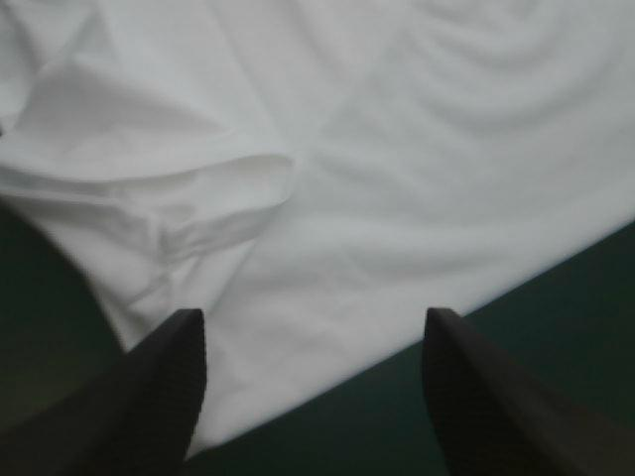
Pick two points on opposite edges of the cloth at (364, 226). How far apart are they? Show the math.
Physical size ≈ 35.4 cm
Endpoints: (39, 226), (619, 226)
Size in pixels = 619 − 39 = 580 px
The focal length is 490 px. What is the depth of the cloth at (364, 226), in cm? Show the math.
Depth = focal length × physical size / size in pixels = 490 × 35.4 / 580 = 29.9 cm
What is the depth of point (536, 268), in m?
0.311
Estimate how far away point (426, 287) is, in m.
0.303
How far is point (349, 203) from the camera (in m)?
0.302
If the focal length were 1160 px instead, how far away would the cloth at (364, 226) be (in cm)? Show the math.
Depth = focal length × physical size / size in pixels = 1160 × 35.4 / 580 = 70.8 cm
